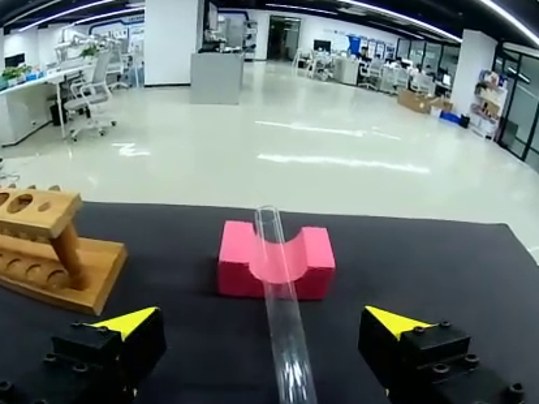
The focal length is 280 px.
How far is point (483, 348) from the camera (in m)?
0.161
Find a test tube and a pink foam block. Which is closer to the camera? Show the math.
Test tube: pixel (293, 373), depth ≈ 14.3 cm
Pink foam block: pixel (244, 270), depth ≈ 18.2 cm
Compare the depths: 14.3 < 18.2
Answer: test tube
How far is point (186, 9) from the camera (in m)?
3.593
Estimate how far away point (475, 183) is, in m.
2.514
